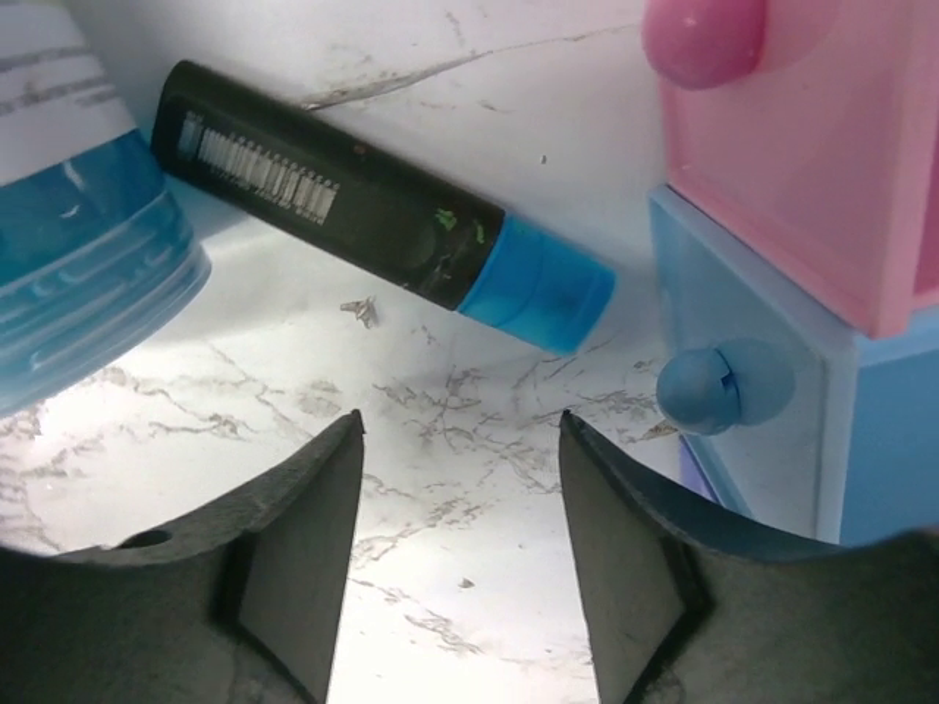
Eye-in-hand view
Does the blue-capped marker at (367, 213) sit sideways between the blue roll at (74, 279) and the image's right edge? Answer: Yes
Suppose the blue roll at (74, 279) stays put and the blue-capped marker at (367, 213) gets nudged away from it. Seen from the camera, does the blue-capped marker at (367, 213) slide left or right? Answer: Right
